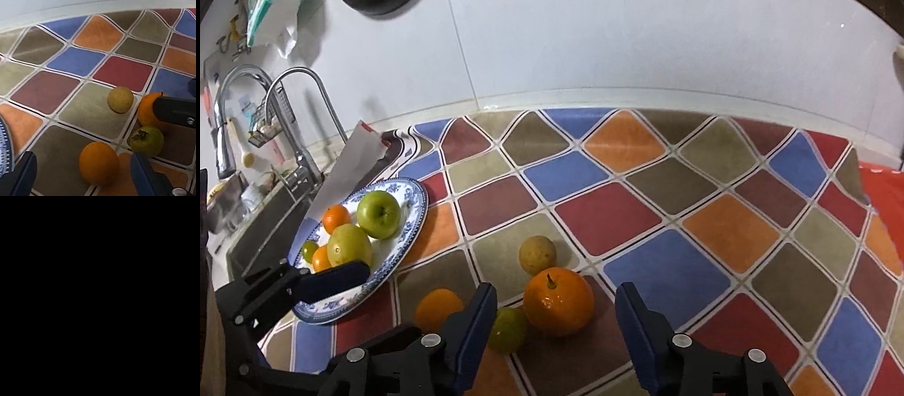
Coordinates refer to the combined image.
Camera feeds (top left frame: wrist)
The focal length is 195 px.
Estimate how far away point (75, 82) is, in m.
0.251
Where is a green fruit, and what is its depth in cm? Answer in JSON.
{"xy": [146, 141], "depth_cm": 15.4}
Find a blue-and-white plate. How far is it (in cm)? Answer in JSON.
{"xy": [1, 135], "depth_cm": 17.8}
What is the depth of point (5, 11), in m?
0.288
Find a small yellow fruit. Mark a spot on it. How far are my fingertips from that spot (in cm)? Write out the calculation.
Where the fingertips would meet: at (83, 156), depth ~ 13.1 cm
Small yellow fruit: at (119, 99), depth ~ 19.6 cm
Forward = object depth - fingertip depth = 19.6 - 13.1 = 6.5 cm
Right of the fingertips ~ 3.7 cm
Down from the fingertips ~ -4.1 cm
Straight-line distance = sqrt(forward**2 + right**2 + down**2) = sqrt(6.5**2 + 3.7**2 + (-4.1)**2) = 8.5 cm
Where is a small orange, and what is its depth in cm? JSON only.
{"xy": [99, 163], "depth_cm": 14.0}
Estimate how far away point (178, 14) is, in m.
0.356
